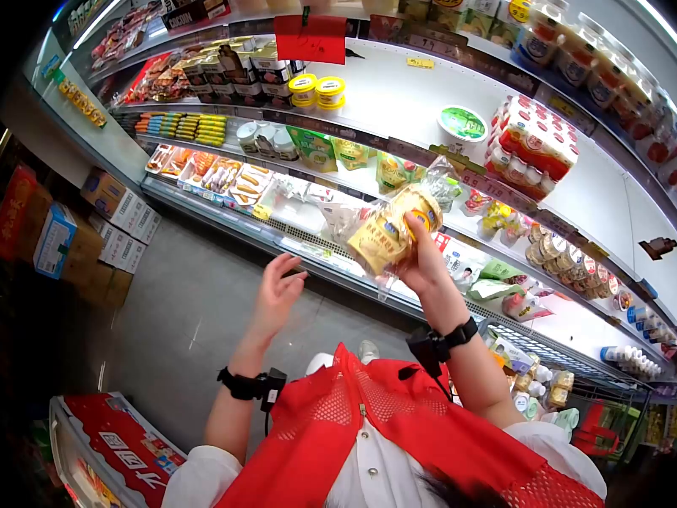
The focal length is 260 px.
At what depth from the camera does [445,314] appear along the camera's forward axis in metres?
0.315

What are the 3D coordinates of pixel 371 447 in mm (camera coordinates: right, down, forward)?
(31, 205, 221)

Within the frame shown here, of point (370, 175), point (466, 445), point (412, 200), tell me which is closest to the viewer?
point (466, 445)

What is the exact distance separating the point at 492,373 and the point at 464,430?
0.096m

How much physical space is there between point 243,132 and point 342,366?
2.899ft

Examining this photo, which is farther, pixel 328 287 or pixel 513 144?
pixel 328 287

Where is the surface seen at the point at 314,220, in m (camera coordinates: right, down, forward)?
(-0.112, -0.159, 1.217)

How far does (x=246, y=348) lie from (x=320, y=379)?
174 mm

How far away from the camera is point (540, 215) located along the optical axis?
498 mm

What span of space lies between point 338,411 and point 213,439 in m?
0.199

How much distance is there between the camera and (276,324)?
35.2 centimetres

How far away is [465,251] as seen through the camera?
3.056 ft

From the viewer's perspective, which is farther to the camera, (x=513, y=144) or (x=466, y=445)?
(x=513, y=144)

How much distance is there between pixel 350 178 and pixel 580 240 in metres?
0.764

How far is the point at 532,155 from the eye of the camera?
15.80 inches

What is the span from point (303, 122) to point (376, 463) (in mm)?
722

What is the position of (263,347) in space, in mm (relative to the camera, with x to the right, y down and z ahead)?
(-111, 133, 347)

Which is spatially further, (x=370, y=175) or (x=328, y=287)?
(x=328, y=287)

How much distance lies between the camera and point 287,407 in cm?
39.4

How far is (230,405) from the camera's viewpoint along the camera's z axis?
29.9cm

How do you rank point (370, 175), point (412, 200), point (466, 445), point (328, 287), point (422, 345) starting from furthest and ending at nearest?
point (328, 287) → point (370, 175) → point (412, 200) → point (422, 345) → point (466, 445)

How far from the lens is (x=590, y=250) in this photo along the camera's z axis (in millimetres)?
454

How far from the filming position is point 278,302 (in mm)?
358
